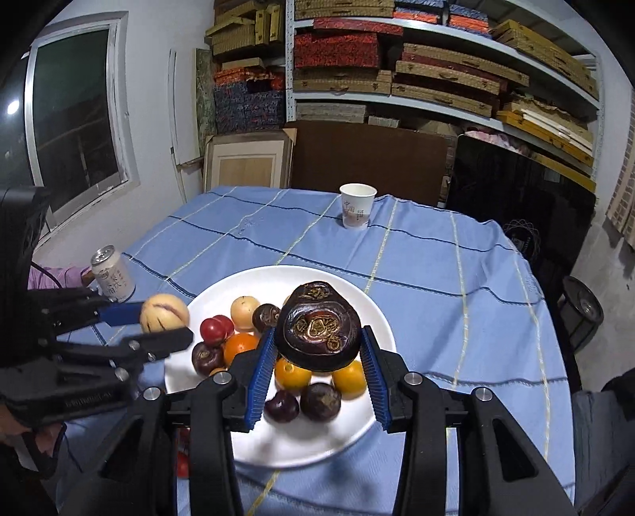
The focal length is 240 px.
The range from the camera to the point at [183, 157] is 129 cm.
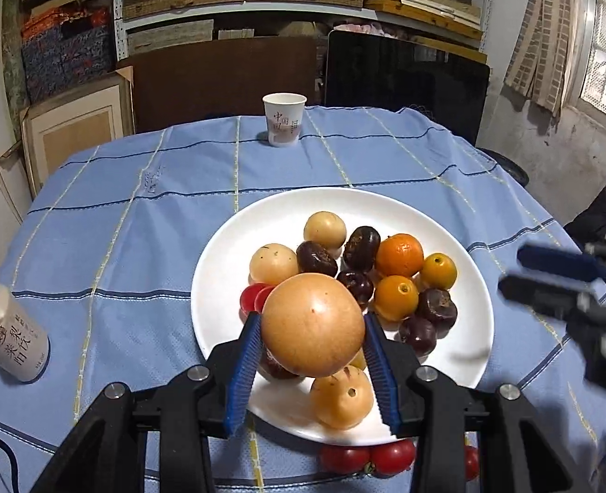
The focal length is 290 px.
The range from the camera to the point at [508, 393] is 6 cm.
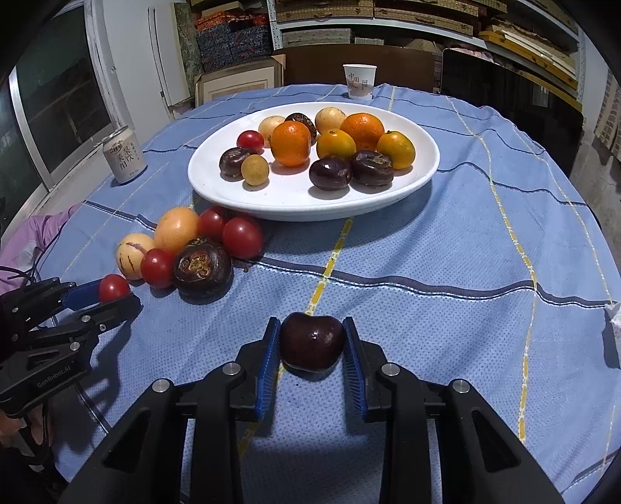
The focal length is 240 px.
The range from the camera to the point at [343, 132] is 19 cm.
